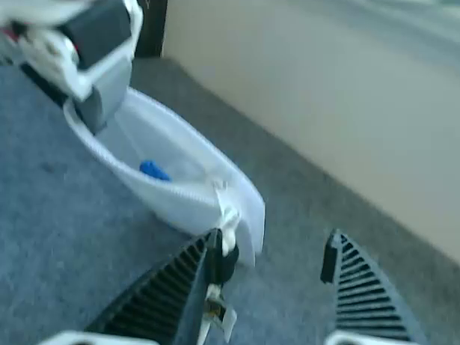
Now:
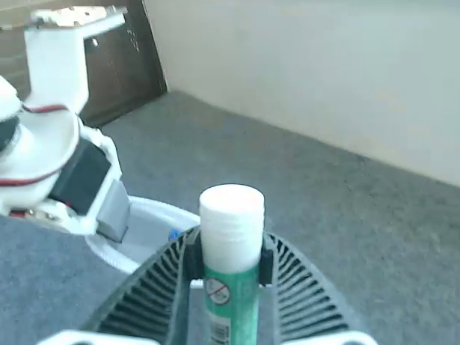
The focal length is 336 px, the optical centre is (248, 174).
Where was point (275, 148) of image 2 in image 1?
[252, 141]
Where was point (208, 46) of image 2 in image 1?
[220, 25]
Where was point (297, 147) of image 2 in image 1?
[272, 147]
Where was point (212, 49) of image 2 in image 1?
[222, 29]
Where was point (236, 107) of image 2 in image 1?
[226, 93]
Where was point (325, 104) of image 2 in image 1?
[312, 115]
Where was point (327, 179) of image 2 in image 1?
[292, 182]
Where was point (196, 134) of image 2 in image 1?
[178, 103]
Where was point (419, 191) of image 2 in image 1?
[370, 218]
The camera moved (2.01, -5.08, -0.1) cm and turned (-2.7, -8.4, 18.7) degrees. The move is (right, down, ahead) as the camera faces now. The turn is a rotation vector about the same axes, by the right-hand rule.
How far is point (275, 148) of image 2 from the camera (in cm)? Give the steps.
In image 1: (252, 141)
Lens distortion: small
Without the rotation = (252, 141) rotated by (2.7, 8.4, -18.7) degrees = (287, 117)
Disparity in y = 117 - 148 = -31 px
Pixels from centre = 117 - 174 = -57 px
Depth = (focal length * move down - pixels from centre * move ahead) / disparity = (336 * (-5.08) - (-57) * (-0.1)) / (-31) = (-1706.88 - 5.7) / (-31) = -1712.58 / (-31) = 55.2 cm
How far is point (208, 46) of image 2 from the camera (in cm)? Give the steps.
In image 1: (220, 25)
Lens distortion: small
Without the rotation = (220, 25) rotated by (2.7, 8.4, -18.7) degrees = (219, 17)
Disparity in y = 17 - 46 = -29 px
Pixels from centre = 17 - 174 = -157 px
Depth = (focal length * move down - pixels from centre * move ahead) / disparity = (336 * (-5.08) - (-157) * (-0.1)) / (-29) = (-1706.88 - 15.7) / (-29) = -1722.58 / (-29) = 59.4 cm
